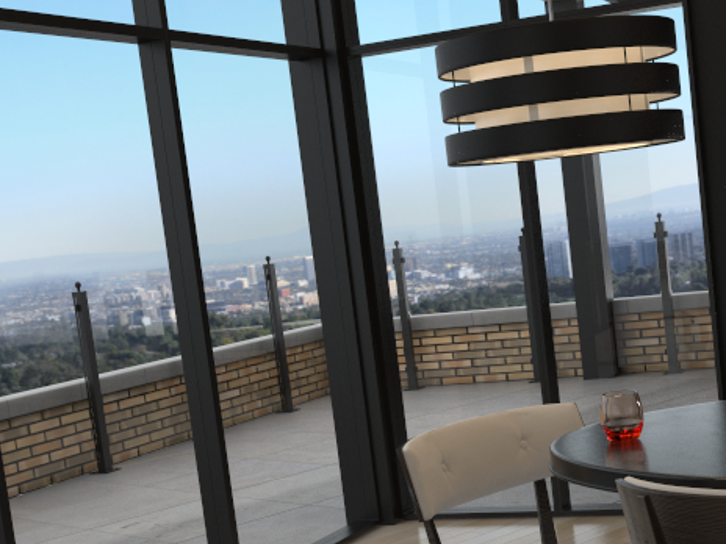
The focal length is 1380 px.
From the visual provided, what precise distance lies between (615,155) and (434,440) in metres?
2.56

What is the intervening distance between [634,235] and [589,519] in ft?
3.89

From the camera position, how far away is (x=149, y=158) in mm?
4892

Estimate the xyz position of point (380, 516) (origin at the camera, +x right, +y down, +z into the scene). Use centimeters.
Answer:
(8, 107, 599)

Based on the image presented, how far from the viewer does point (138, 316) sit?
4.75 metres

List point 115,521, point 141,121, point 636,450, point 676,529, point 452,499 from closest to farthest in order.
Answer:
point 676,529 → point 636,450 → point 452,499 → point 115,521 → point 141,121

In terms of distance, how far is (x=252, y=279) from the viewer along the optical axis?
5.39 metres

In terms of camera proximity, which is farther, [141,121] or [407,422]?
[407,422]

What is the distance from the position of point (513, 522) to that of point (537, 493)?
7.58ft

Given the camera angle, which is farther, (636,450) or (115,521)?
(115,521)

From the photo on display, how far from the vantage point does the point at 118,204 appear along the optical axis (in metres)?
4.72

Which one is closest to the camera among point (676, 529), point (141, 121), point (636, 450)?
point (676, 529)

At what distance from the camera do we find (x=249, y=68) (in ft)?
18.1

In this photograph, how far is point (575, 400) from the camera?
5673 millimetres

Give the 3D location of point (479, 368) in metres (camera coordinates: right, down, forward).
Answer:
(0.50, 0.41, 5.86)

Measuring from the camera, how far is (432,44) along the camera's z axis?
19.1 ft

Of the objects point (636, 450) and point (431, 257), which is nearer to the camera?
point (636, 450)

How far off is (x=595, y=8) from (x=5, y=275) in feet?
8.34

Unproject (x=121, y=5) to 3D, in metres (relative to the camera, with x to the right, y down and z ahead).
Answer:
(-0.80, -0.89, 4.84)

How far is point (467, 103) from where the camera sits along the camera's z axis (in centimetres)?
296

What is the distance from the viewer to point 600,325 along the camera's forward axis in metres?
5.60

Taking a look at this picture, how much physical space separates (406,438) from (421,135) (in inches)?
51.8

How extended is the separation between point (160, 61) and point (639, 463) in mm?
2782
